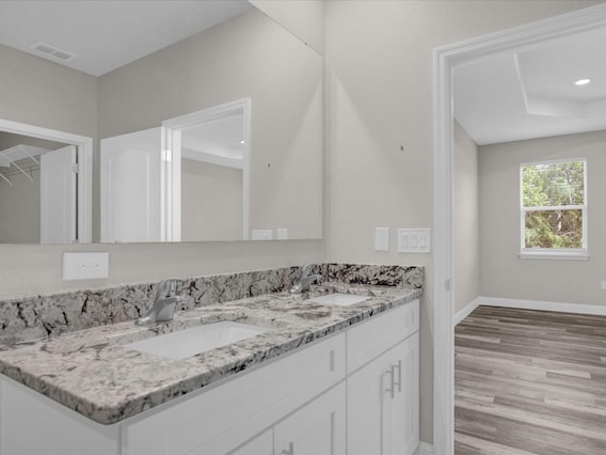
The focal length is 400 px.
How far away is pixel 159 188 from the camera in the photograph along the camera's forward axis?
1.49 meters

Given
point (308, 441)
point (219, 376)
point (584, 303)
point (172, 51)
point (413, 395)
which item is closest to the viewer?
point (219, 376)

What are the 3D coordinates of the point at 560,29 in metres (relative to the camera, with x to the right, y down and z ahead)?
(1.09, -0.84, 1.65)

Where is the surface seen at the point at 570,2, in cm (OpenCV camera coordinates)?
(112, -94, 163)

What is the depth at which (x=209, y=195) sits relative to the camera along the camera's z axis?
1.71 metres

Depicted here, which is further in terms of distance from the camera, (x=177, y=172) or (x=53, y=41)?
(x=177, y=172)

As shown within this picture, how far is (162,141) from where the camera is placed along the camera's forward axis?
149 cm

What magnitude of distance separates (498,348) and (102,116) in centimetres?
397

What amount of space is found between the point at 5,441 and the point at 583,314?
6390 millimetres

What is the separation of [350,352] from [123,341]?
2.37 ft

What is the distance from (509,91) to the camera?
389 cm

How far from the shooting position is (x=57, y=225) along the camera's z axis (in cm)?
119

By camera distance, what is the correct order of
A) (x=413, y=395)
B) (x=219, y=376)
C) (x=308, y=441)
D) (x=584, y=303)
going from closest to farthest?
1. (x=219, y=376)
2. (x=308, y=441)
3. (x=413, y=395)
4. (x=584, y=303)

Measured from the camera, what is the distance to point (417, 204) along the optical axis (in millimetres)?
1988

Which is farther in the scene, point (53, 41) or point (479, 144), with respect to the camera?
point (479, 144)

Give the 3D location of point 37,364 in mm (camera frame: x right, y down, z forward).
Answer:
(-577, 299, 889)

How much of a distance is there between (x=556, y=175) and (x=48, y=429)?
258 inches

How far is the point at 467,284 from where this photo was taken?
550cm

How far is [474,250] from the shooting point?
585 cm

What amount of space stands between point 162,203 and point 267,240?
633 millimetres

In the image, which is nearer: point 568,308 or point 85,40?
point 85,40

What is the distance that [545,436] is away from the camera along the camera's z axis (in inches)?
87.3

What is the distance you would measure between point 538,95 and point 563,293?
9.46 ft
